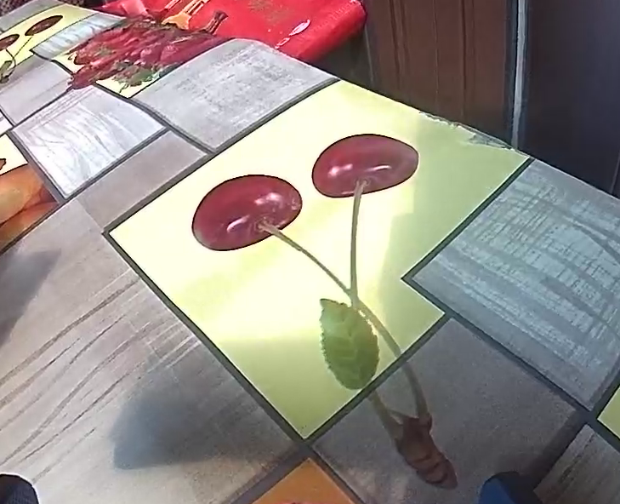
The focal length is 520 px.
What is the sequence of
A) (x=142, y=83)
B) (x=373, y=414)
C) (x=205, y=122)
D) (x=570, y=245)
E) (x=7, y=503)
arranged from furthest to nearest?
(x=142, y=83)
(x=205, y=122)
(x=570, y=245)
(x=373, y=414)
(x=7, y=503)

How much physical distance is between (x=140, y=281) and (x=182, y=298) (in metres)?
0.02

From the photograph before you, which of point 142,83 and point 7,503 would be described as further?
point 142,83

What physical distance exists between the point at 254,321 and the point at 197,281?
0.03 meters

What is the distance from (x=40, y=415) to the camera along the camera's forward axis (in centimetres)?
13.9

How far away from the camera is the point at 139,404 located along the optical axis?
137mm

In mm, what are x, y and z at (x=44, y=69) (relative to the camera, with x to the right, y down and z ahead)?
(-190, -142, 337)

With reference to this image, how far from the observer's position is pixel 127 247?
0.18 meters

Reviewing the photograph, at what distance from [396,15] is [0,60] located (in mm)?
334

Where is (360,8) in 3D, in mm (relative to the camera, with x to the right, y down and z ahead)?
(59, -270, 536)

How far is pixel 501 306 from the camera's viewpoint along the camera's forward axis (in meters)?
0.14

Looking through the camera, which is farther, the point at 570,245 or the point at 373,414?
the point at 570,245

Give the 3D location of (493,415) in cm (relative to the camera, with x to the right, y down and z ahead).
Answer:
(4.6, 3.8, 11.9)

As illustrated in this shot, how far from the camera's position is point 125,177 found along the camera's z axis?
21.5 centimetres

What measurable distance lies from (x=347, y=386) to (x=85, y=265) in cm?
11.0

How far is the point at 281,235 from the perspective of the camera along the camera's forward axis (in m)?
0.17

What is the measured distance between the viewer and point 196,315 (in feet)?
0.51

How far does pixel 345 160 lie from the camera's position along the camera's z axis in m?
0.20

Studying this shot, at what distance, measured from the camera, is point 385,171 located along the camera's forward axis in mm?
186

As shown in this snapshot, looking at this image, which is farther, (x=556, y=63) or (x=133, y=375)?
(x=556, y=63)

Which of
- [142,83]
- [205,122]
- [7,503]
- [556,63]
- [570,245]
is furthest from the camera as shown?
[556,63]

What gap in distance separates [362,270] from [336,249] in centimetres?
1.3

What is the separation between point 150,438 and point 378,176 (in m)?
0.12
